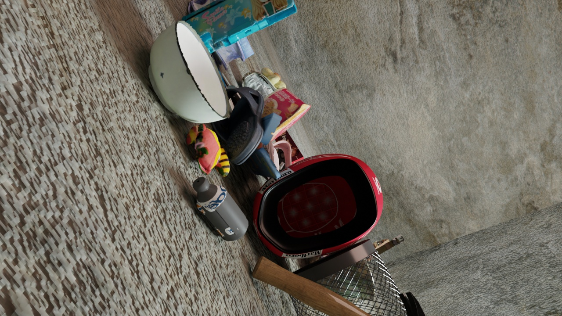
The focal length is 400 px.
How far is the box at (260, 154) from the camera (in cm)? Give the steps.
Edges: (270, 113), (269, 178)
True span across the line of sight ≈ 12.4 cm
Span in the image = √((270 − 269)² + (178 − 113)²) = 65 px
Distance from the camera = focal length × true span / span in the image = 400 × 12.4 / 65 = 76.3 cm
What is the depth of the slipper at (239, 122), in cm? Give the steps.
Edges: (238, 87), (238, 164)
True span across the line of sight ≈ 14.4 cm
Span in the image = 164 − 87 = 77 px
Distance from the camera = focal length × true span / span in the image = 400 × 14.4 / 77 = 74.8 cm
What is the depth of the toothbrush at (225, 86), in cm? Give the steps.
Edges: (214, 54), (229, 115)
True span across the line of sight ≈ 14.4 cm
Span in the image = √((229 − 214)² + (115 − 54)²) = 63 px
Distance from the camera = focal length × true span / span in the image = 400 × 14.4 / 63 = 91.4 cm
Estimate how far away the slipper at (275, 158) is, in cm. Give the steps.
Edges: (271, 140), (286, 167)
True span across the line of sight ≈ 7.3 cm
Span in the image = √((286 − 271)² + (167 − 140)²) = 31 px
Distance from the camera = focal length × true span / span in the image = 400 × 7.3 / 31 = 94.2 cm
